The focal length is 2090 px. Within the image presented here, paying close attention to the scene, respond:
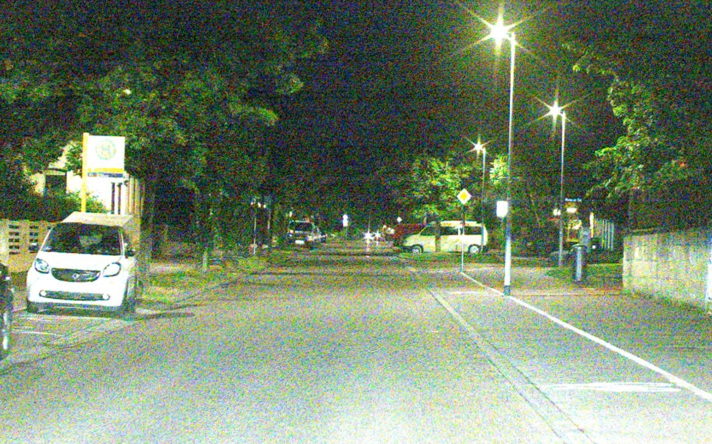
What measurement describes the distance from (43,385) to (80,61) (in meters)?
28.7

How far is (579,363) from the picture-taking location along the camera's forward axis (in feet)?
75.4

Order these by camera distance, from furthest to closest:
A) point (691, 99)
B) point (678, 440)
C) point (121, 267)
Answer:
point (691, 99)
point (121, 267)
point (678, 440)

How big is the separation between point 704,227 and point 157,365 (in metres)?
19.5

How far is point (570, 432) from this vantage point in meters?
15.7

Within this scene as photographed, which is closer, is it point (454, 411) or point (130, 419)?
point (130, 419)

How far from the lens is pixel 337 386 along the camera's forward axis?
65.2ft

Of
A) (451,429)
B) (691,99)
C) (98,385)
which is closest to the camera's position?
(451,429)

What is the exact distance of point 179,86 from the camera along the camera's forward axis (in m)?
43.8

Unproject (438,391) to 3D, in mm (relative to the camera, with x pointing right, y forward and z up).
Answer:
(760, 19353, -1561)

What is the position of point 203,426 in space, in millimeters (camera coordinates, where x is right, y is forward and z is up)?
(-1141, 15589, -1515)

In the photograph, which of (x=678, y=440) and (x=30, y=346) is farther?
(x=30, y=346)

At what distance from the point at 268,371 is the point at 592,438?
726cm

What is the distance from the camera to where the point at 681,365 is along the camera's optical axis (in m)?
22.5

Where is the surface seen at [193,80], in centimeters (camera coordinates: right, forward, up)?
(-341, 4411, 295)

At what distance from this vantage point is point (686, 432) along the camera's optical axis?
15.2 meters

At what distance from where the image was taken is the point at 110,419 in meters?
16.0

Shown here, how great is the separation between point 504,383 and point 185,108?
80.4 ft

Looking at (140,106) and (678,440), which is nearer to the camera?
(678,440)

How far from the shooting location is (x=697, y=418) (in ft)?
53.5

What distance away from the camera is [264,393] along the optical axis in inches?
744

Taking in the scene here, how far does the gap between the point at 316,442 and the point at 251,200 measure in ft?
187

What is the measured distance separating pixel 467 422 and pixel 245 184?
5540 centimetres
